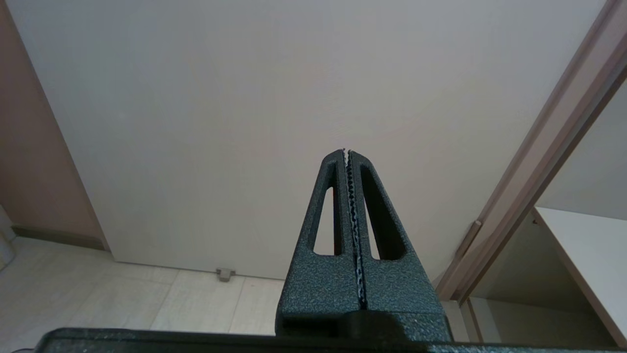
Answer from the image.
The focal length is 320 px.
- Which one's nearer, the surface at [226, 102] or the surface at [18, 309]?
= surface at [226, 102]
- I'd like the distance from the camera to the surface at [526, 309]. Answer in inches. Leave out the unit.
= 31.3
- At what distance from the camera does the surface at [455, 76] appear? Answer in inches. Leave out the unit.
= 20.1
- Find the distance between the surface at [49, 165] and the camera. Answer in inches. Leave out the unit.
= 30.2
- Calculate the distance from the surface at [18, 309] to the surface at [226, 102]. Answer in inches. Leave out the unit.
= 30.2
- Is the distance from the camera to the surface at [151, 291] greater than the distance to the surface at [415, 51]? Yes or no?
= yes
